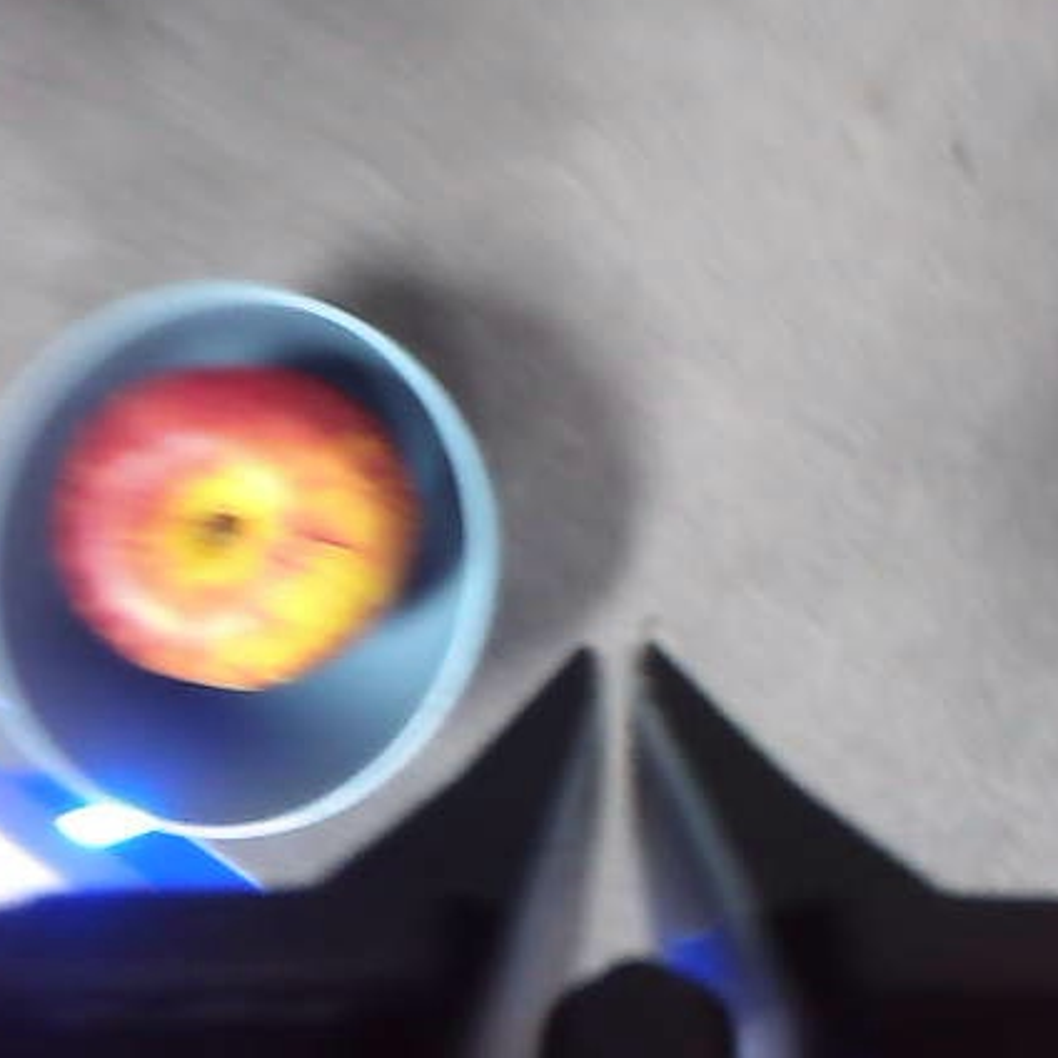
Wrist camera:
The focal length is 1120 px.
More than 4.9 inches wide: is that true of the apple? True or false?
false

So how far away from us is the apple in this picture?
9.5 inches

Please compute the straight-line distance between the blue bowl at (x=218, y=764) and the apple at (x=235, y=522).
2.6 inches

